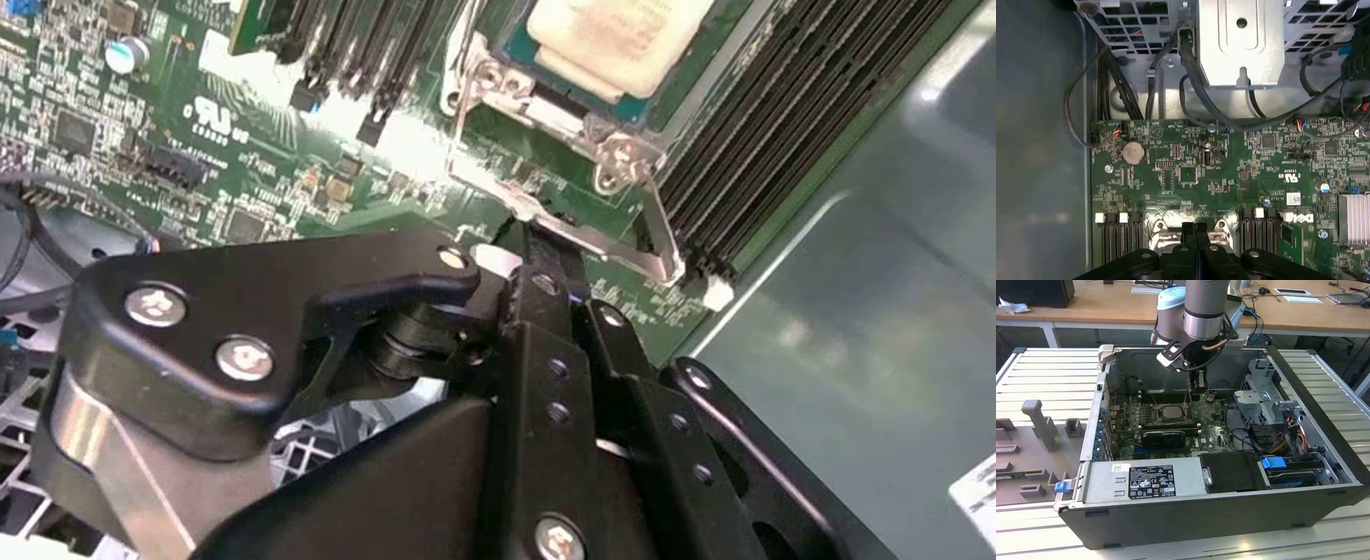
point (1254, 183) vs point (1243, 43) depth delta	8 centimetres
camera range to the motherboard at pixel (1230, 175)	21 centimetres
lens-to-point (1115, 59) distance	22 centimetres
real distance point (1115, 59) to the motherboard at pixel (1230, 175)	15 centimetres
